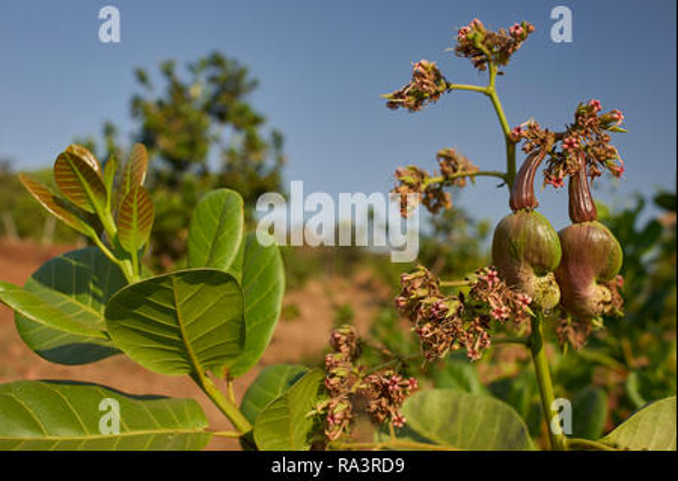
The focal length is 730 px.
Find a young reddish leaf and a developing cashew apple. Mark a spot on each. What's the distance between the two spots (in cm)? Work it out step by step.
Young reddish leaf: pixel (61, 207), depth ≈ 33.2 cm
Developing cashew apple: pixel (528, 242), depth ≈ 28.8 cm
Gap across the image ≈ 20.1 cm
Depth gap = 33.2 - 28.8 = 4.4 cm
Straight-line distance = √(gap across the image² + depth gap²) = √(20.1² + 4.4²) = 20.6 cm
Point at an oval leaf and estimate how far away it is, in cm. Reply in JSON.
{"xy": [461, 422], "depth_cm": 37.9}
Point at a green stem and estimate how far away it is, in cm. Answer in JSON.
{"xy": [544, 380], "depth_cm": 32.5}
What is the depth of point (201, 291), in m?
0.298
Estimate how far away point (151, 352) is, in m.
0.319
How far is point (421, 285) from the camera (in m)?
0.303
